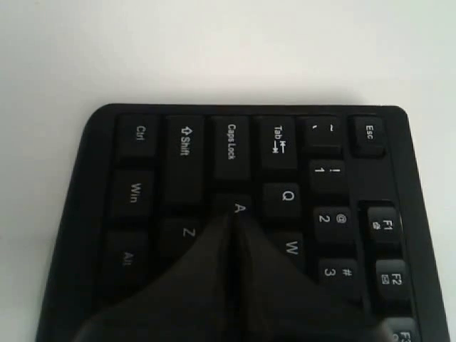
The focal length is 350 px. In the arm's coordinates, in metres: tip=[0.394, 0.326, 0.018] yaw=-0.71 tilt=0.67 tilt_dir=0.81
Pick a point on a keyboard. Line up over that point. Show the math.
Keyboard: pixel (325, 174)
Spot straight below the gripper: (228, 257)
Offset right in the picture ≈ 0.036 m
Offset up in the picture ≈ 0.031 m
Picture right, in the arm's axes = (cos(yaw), sin(yaw)) = (cos(-0.71), sin(-0.71)) = (0.758, -0.652)
Picture up, in the arm's axes = (-sin(yaw), cos(yaw)) = (0.652, 0.758)
Move = offset right × picture right + offset up × picture up = 0.036 × (0.758, -0.652) + 0.031 × (0.652, 0.758) = (0.048, 0.000) m
New position = tip + move = (0.394, 0.326) + (0.048, 0.000) = (0.442, 0.326) m
Length of the move = √(0.048² + 0.000²) = 0.048 m
Lined up already (within 0.02 m)? 0.048 ≥ 0.02, so no
